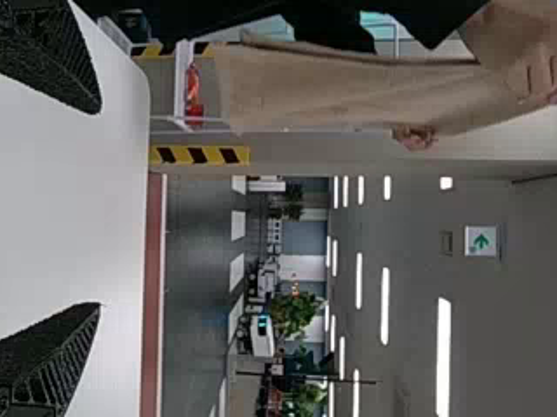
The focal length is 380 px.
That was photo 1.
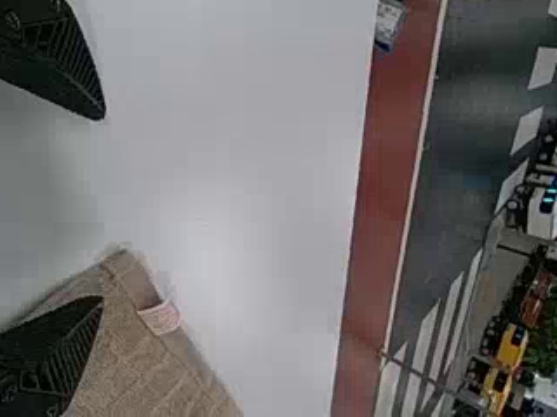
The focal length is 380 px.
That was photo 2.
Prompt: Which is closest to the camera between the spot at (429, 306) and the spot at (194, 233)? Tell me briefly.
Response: Closer: the spot at (194, 233)

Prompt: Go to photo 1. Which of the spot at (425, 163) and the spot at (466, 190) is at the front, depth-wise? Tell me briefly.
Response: The nearer one is the spot at (425, 163).

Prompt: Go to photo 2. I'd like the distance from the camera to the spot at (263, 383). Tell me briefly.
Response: 0.38m.

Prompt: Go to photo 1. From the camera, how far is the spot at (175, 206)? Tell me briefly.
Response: 3.44m from the camera.

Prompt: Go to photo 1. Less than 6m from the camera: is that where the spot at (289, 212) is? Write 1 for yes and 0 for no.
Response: 0

